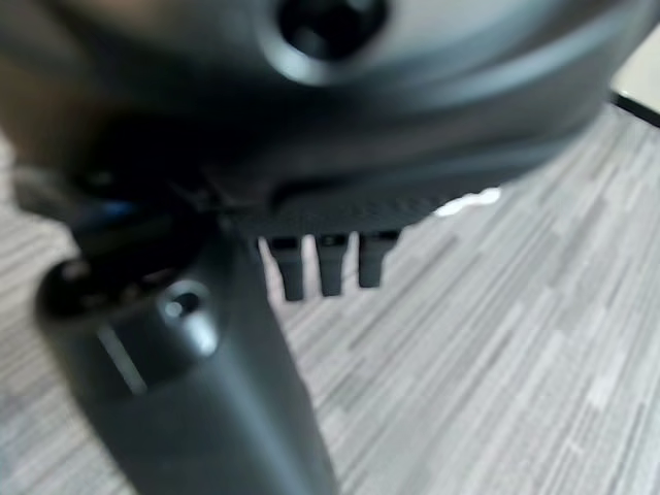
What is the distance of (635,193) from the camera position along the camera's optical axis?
3.162 feet

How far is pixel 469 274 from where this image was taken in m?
0.735

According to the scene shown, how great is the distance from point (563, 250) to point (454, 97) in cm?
97.4

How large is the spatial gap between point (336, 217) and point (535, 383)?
0.759 meters

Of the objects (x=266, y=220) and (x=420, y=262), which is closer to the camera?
(x=266, y=220)

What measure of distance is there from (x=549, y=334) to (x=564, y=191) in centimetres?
47.0

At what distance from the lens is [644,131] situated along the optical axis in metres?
1.119

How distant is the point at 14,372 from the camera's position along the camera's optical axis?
507mm

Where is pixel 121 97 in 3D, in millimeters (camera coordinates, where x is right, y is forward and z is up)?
(-32, 48, 25)

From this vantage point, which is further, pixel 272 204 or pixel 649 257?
pixel 649 257

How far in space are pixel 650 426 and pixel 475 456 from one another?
42.6cm

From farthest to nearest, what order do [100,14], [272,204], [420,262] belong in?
[420,262] → [272,204] → [100,14]

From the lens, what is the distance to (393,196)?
6.5 cm

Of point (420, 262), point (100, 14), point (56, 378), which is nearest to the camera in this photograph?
point (100, 14)

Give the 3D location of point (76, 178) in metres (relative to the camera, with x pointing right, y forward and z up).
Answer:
(-0.048, 0.059, 0.015)

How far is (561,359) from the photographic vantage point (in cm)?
67.8

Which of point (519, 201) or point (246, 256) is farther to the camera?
point (519, 201)

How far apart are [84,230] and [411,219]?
7.2 cm

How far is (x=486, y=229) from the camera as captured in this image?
80.9cm

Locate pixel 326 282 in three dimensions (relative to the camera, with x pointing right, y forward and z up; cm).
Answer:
(-0.1, 13.1, -1.0)

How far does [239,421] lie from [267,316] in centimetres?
2.7

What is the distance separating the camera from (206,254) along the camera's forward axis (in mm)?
69

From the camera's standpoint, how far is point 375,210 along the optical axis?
71 mm
